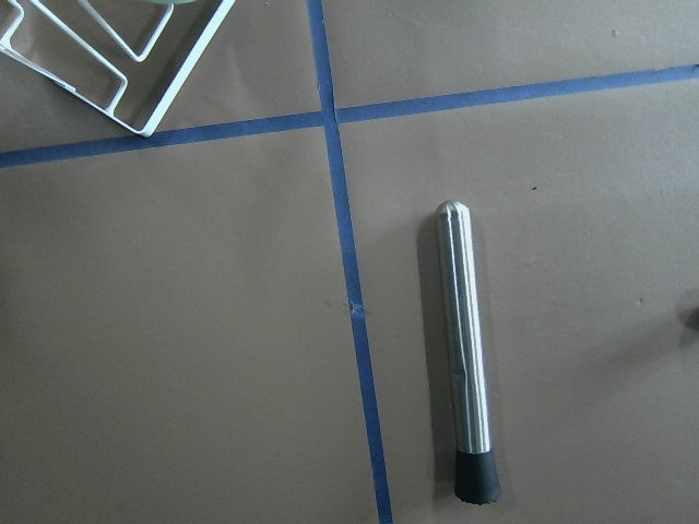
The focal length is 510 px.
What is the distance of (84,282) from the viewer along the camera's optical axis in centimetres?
34.2

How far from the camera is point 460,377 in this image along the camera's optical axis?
0.350 meters

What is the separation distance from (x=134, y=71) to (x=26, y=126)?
0.080 meters

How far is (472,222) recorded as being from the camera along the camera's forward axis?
0.357m

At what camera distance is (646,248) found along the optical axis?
14.43 inches

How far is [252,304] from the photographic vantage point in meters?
0.351

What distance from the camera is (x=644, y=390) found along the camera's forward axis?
375 millimetres

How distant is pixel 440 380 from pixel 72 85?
319mm

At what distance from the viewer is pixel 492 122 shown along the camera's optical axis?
0.353 metres

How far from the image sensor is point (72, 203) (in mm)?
338

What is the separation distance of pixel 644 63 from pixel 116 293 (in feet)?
1.311

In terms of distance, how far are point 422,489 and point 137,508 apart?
0.664 ft

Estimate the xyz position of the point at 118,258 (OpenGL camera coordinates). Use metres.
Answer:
(-0.156, 0.005, -0.343)

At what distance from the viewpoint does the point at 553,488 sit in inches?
14.79

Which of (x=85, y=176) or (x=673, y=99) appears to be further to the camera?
(x=673, y=99)

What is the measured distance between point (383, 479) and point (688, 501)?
23.5 centimetres

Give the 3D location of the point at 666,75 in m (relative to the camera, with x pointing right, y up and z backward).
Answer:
(0.224, 0.134, -0.357)

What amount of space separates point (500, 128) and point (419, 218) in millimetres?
84

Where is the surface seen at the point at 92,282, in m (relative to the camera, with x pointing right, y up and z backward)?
(-0.174, -0.012, -0.343)
